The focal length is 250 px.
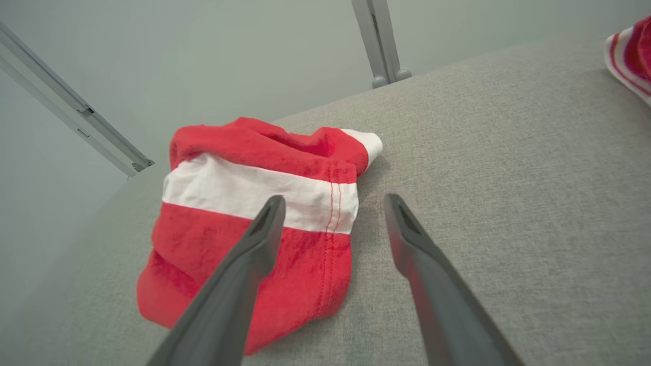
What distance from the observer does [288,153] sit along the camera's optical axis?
0.17 meters

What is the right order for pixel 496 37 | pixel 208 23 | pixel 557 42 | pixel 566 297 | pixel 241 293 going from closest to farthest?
1. pixel 241 293
2. pixel 566 297
3. pixel 557 42
4. pixel 496 37
5. pixel 208 23

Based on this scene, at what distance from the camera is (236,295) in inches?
2.64

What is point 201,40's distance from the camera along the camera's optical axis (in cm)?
68.0

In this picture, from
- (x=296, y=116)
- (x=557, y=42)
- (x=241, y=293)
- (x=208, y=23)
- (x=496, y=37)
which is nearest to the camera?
(x=241, y=293)

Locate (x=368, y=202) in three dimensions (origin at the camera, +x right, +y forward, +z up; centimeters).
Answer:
(3.6, 21.0, -1.7)

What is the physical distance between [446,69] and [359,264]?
0.979 ft

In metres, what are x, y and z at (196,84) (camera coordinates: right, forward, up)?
(-0.405, 0.776, 0.306)

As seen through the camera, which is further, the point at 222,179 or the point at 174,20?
the point at 174,20

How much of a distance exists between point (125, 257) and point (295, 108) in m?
0.61

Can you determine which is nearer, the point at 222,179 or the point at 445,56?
the point at 222,179

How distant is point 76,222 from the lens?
29.22 inches

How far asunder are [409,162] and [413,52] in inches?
21.06

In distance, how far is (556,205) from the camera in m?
0.15

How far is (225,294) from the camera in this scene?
66mm

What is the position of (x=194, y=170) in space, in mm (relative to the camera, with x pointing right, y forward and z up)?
(-86, 164, 8)

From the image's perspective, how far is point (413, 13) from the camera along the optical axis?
57.1 cm

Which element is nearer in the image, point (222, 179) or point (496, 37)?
point (222, 179)

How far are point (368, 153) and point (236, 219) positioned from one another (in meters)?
0.11

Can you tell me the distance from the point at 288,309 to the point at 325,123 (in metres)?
0.24

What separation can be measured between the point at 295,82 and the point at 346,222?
657mm

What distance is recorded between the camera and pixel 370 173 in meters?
0.23

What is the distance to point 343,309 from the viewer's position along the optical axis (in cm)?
16.1
